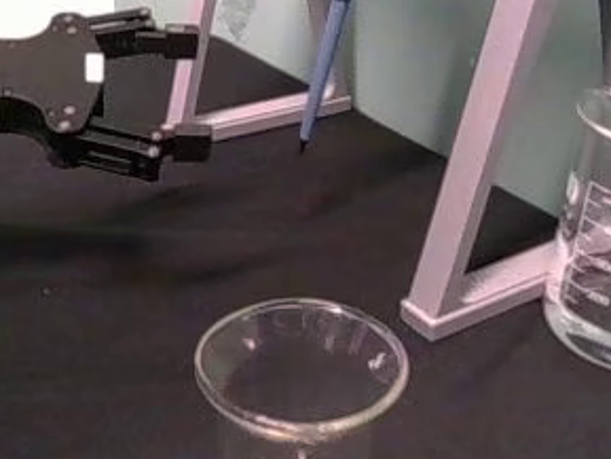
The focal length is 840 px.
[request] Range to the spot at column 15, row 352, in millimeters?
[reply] 406 mm
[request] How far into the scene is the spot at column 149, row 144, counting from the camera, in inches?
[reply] 15.0 in
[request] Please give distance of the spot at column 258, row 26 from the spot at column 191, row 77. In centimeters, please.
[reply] 24.6 cm
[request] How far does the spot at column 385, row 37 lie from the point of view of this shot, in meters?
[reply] 0.658 m
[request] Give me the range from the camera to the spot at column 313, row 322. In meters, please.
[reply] 0.193 m
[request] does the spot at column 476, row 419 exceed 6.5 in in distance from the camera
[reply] yes
